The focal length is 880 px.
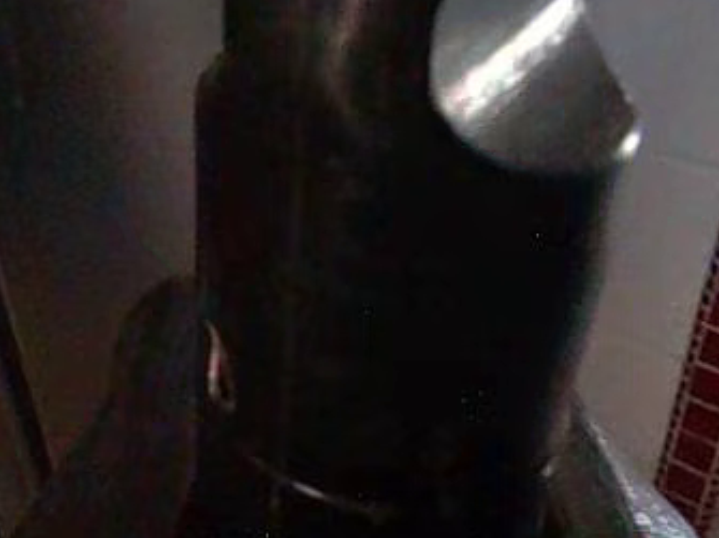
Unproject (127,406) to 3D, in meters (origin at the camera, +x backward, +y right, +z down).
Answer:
(-0.067, -0.018, 0.011)

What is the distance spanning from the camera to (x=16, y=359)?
686mm

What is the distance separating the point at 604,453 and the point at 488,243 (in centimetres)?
2.2

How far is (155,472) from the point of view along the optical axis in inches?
2.45

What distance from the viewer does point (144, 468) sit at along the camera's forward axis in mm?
62

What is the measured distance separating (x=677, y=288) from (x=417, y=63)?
1005mm

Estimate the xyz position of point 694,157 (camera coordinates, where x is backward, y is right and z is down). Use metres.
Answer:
(-0.924, 0.333, -0.112)

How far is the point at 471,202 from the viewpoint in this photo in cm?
5.5

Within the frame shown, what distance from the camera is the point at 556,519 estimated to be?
0.063m

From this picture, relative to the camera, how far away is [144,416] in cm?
6.6

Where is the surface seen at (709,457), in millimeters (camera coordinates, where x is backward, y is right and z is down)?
(-1049, 397, 218)

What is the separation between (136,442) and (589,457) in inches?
1.32

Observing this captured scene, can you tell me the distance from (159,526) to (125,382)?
1.4 centimetres

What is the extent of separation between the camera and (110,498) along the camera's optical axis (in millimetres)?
60

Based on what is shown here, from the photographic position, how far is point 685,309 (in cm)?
99.9

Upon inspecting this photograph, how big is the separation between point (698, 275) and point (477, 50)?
0.981 m

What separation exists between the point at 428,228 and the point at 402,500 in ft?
0.058

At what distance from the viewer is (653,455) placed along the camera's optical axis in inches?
43.81
